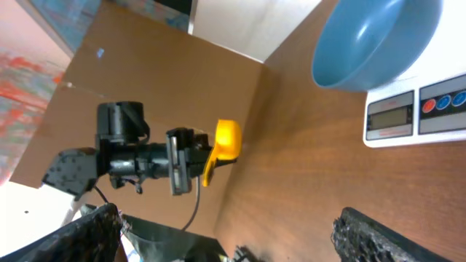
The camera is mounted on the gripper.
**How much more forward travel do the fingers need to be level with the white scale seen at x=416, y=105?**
179 millimetres ahead.

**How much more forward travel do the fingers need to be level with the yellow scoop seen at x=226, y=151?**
252 millimetres ahead.

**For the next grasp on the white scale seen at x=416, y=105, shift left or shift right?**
I'm going with right.

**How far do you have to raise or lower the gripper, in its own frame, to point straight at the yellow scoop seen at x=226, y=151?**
Move 114 millimetres down.

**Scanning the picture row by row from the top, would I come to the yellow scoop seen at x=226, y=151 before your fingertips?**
Yes.

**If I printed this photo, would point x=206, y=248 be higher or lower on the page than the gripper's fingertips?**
In the photo, point x=206, y=248 appears lower than the gripper's fingertips.

